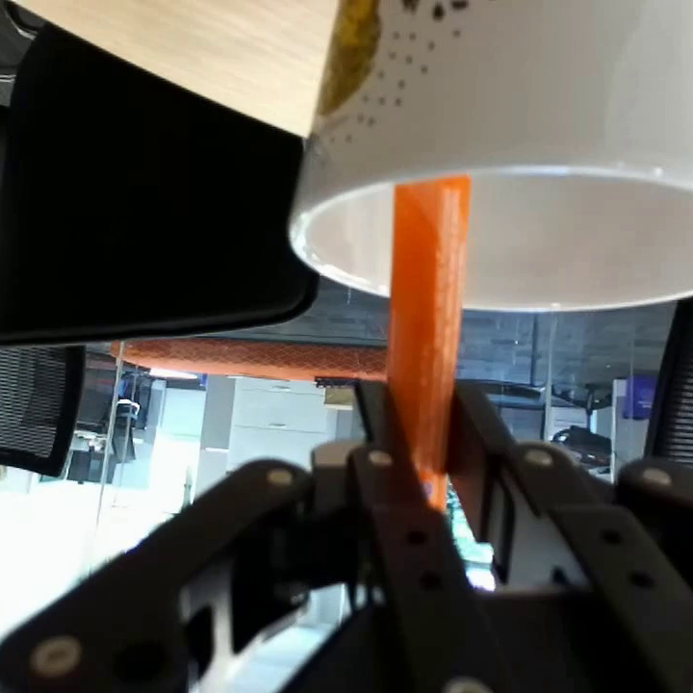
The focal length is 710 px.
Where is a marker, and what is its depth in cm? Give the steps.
Location: (428, 297)
Opposite edges: (388, 339), (457, 343)
Span in pixels = √((457 − 388)² + (343 − 339)²) = 69 px
Physical span ≈ 1.4 cm
Depth = focal length × physical span / span in pixels = 710 × 1.4 / 69 = 14.4 cm
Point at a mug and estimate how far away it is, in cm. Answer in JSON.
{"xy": [551, 115], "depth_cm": 10.4}
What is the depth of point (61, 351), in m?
1.462
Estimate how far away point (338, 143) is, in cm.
12.6
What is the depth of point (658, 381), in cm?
81.1
